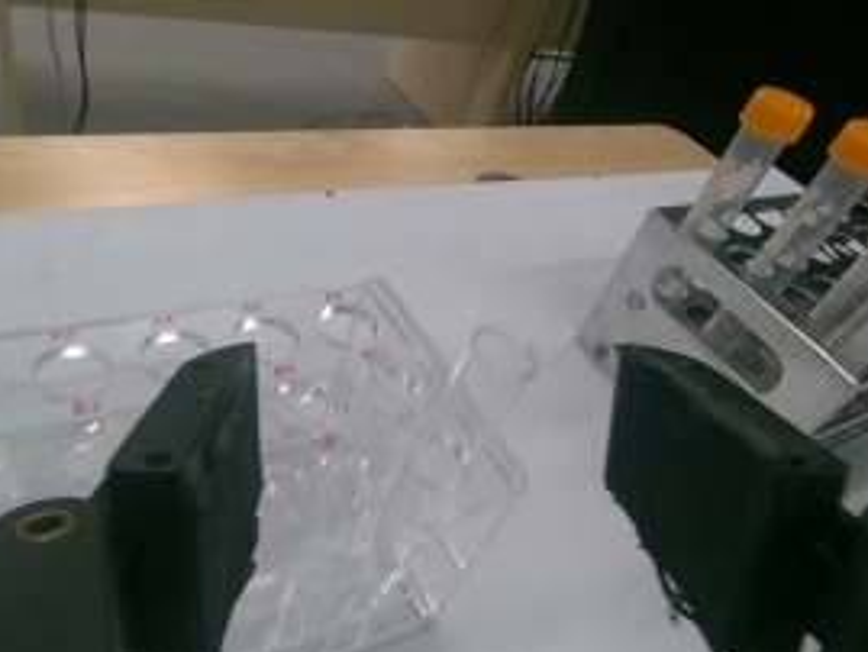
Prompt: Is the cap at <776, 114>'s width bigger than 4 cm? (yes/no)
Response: no

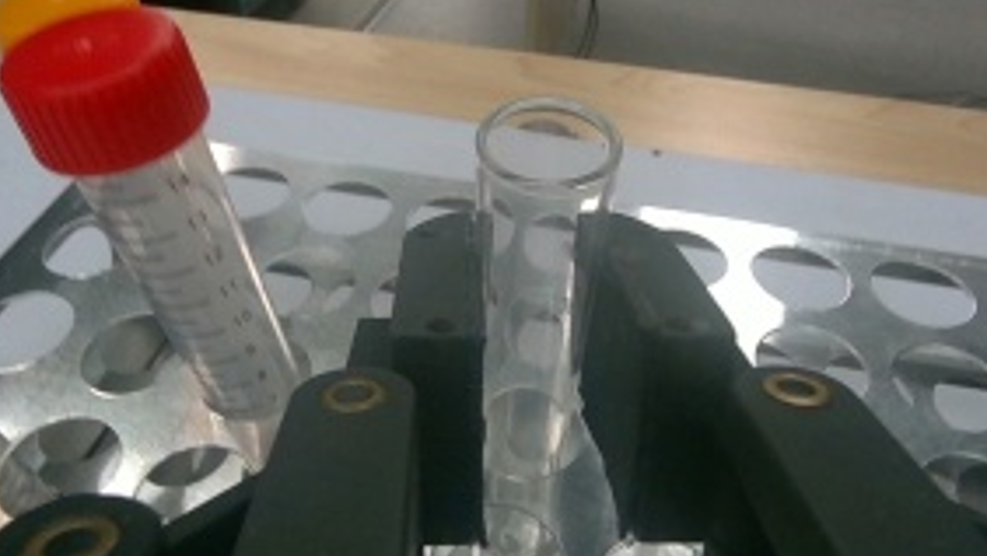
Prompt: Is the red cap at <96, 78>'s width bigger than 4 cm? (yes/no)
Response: no

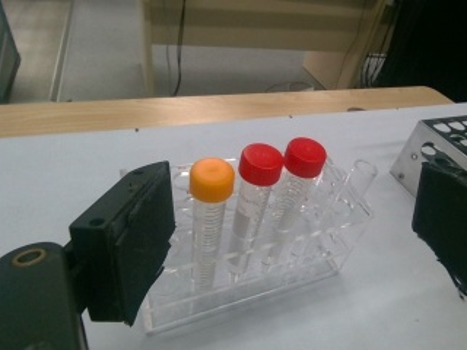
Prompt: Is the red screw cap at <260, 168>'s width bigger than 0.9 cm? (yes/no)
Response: yes

